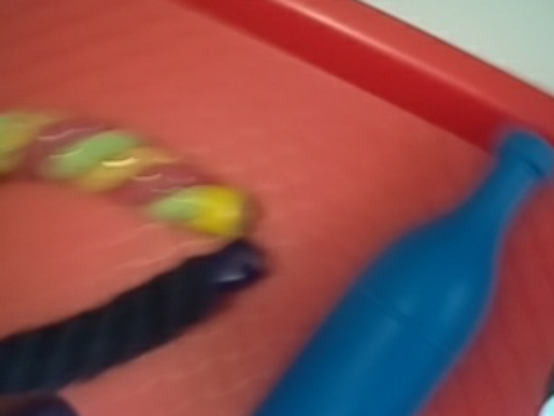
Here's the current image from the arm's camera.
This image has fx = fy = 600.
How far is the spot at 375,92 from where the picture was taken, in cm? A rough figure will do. 16 cm.
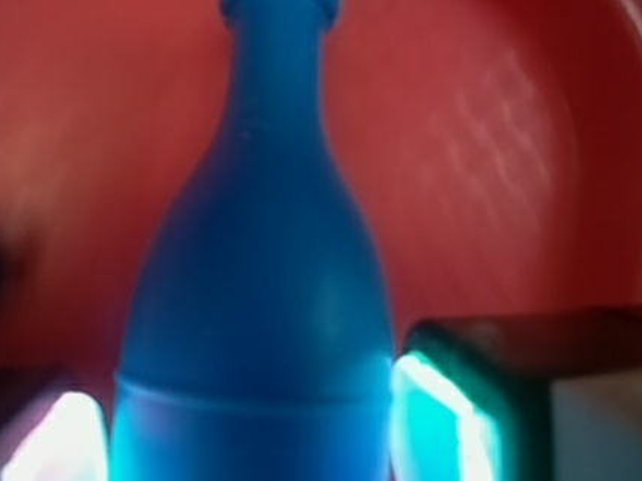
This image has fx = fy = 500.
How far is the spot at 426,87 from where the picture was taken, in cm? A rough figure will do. 11 cm.
